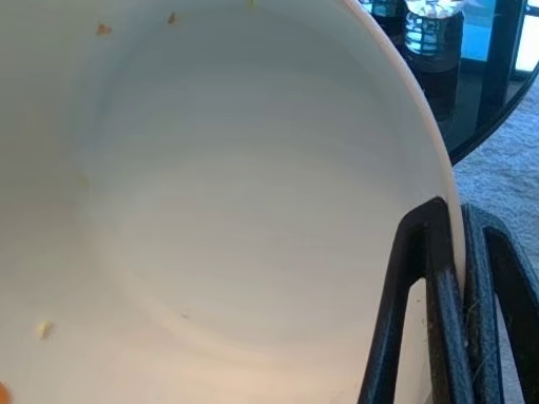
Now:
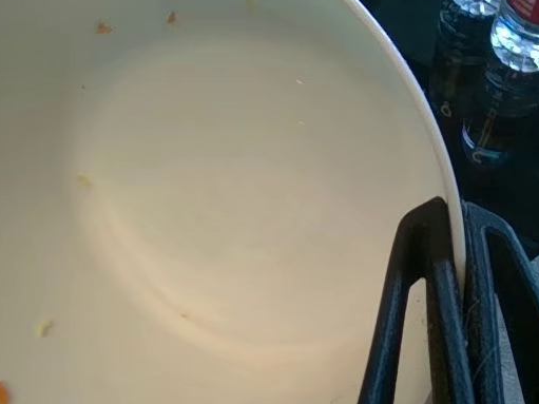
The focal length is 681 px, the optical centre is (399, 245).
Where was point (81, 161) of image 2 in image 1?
moved
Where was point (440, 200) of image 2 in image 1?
on the gripper
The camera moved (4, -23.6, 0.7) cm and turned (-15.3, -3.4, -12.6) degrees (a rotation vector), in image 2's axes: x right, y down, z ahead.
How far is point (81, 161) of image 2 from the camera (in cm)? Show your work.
Same point in image 1: it moved, so can't triangulate
Estimated depth ~ 17.0 cm
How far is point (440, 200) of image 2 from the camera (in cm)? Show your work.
Same point in image 1: it moves with the camera, so can't triangulate
Estimated depth ~ 12.7 cm
